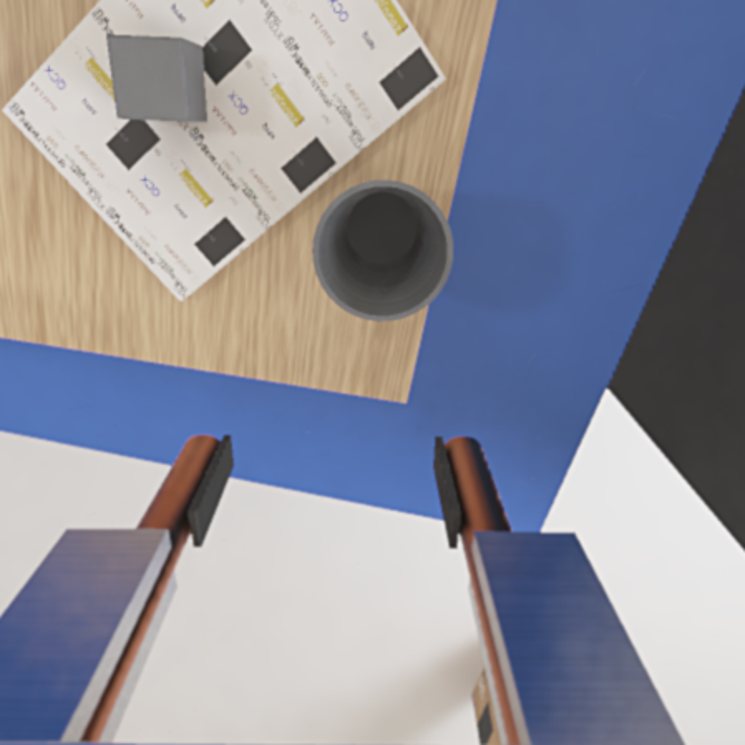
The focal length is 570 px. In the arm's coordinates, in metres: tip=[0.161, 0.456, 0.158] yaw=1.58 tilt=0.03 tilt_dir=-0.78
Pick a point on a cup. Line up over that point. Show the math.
Cup: at (382, 251)
Going straight down, the gripper lands at: (352, 313)
Error right in the image ≈ 0.015 m
Error up in the image ≈ 0.017 m
Image right, in the arm's axes = (cos(yaw), sin(yaw)) = (cos(1.58), sin(1.58)) = (-0.009, 1.000)
Image up, in the arm's axes = (-sin(yaw), cos(yaw)) = (-1.000, -0.009)
Move = error right * image right + error up * image up = 0.015 * (-0.009, 1.000) + 0.017 * (-1.000, -0.009) = (-0.017, 0.015) m
New position = tip + move = (0.161, 0.456) + (-0.017, 0.015) = (0.144, 0.471) m
Distance to move = sqrt((-0.017)^2 + 0.015^2) = 0.023 m
Lined up before moving (within 0.02 m)? 0.023 >= 0.02, so no
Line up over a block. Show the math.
Block: at (156, 78)
Going straight down, the gripper lands at: (352, 313)
Error right in the image ≈ -0.099 m
Error up in the image ≈ 0.110 m
Image right, in the arm's axes = (cos(yaw), sin(yaw)) = (cos(1.58), sin(1.58)) = (-0.009, 1.000)
Image up, in the arm's axes = (-sin(yaw), cos(yaw)) = (-1.000, -0.009)
Move = error right * image right + error up * image up = -0.099 * (-0.009, 1.000) + 0.110 * (-1.000, -0.009) = (-0.109, -0.100) m
New position = tip + move = (0.161, 0.456) + (-0.109, -0.100) = (0.052, 0.356) m
Distance to move = sqrt((-0.109)^2 + (-0.100)^2) = 0.148 m
Lined up before moving (within 0.02 m)? 0.148 >= 0.02, so no
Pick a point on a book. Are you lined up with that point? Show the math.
Book: at (259, 128)
Going straight down, the gripper lands at: (352, 313)
Error right in the image ≈ -0.056 m
Error up in the image ≈ 0.087 m
Image right, in the arm's axes = (cos(yaw), sin(yaw)) = (cos(1.58), sin(1.58)) = (-0.009, 1.000)
Image up, in the arm's axes = (-sin(yaw), cos(yaw)) = (-1.000, -0.009)
Move = error right * image right + error up * image up = -0.056 * (-0.009, 1.000) + 0.087 * (-1.000, -0.009) = (-0.086, -0.057) m
New position = tip + move = (0.161, 0.456) + (-0.086, -0.057) = (0.075, 0.399) m
Distance to move = sqrt((-0.086)^2 + (-0.057)^2) = 0.103 m
Lined up (within 0.02 m)? 0.103 >= 0.02, so no
